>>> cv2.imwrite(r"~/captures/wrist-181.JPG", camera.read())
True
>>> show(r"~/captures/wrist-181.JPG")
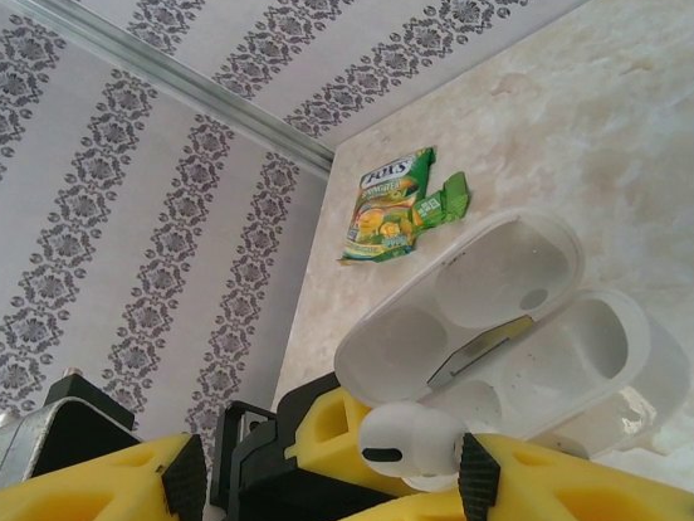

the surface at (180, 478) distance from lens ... 0.079 m.
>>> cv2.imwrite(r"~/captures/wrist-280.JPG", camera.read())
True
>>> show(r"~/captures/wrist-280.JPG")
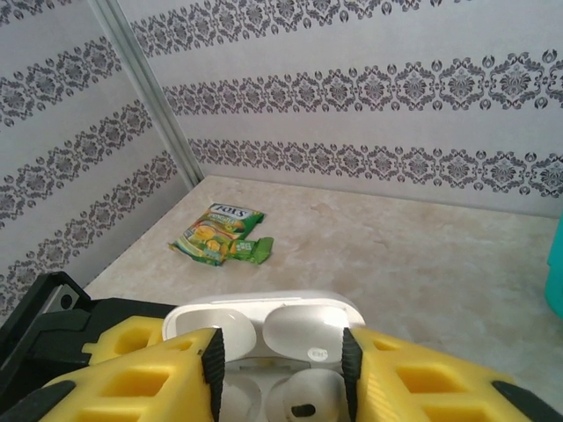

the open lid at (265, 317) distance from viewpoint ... 0.097 m.
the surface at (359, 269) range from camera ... 0.527 m.
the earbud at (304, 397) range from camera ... 0.090 m.
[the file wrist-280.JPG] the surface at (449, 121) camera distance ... 0.493 m.
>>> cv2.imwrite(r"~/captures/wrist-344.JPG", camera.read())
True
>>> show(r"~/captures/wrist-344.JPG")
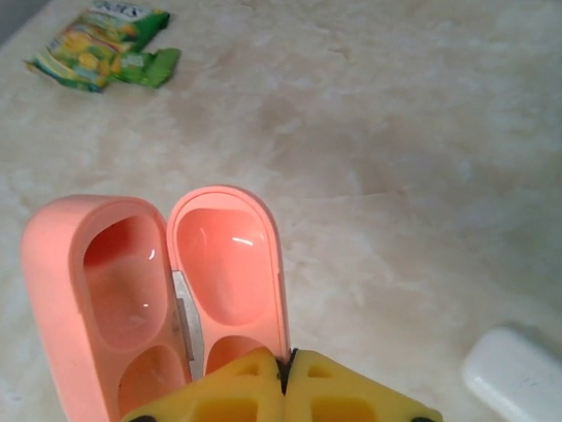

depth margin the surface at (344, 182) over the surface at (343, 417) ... 0.265 m.
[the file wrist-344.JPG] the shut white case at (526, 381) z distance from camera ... 0.216 m.
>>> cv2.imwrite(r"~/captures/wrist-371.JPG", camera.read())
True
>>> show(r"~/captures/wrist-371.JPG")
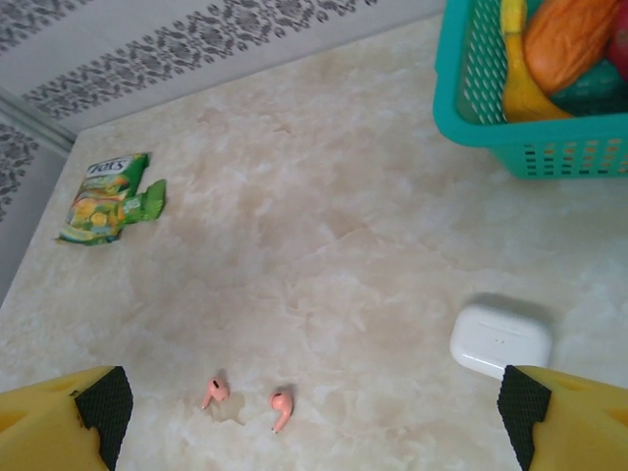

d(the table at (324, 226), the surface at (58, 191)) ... 0.576 m.
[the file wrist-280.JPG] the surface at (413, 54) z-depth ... 0.461 m.
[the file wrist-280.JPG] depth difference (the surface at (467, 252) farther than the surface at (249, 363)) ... 0.393 m.
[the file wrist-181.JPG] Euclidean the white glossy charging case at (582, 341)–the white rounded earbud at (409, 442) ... 0.038 m.
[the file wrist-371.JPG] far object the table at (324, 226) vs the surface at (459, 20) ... The table at (324, 226).
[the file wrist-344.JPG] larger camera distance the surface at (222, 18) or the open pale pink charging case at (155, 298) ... The surface at (222, 18).
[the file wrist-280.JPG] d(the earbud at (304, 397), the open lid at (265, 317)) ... 0.023 m.
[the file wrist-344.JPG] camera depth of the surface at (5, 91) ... 0.538 m.
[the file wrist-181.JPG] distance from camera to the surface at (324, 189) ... 0.928 m.
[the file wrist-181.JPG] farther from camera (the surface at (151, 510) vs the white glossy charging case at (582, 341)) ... The white glossy charging case at (582, 341).
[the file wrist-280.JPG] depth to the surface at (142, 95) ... 0.777 m.
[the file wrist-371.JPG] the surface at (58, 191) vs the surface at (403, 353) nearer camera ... The surface at (403, 353).
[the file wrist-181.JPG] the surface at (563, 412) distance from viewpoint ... 0.087 m.
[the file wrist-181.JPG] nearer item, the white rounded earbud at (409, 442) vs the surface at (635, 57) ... The white rounded earbud at (409, 442).
